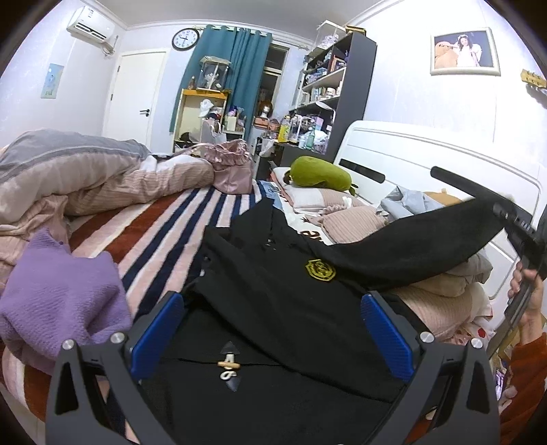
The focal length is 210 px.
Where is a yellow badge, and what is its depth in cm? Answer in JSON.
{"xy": [323, 272], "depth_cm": 55.1}
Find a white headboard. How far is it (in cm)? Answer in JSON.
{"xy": [403, 152], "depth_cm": 89.3}
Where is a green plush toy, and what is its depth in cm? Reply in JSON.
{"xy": [308, 172], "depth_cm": 108.8}
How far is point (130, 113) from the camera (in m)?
2.23
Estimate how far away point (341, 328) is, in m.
0.37
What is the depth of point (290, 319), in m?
0.38
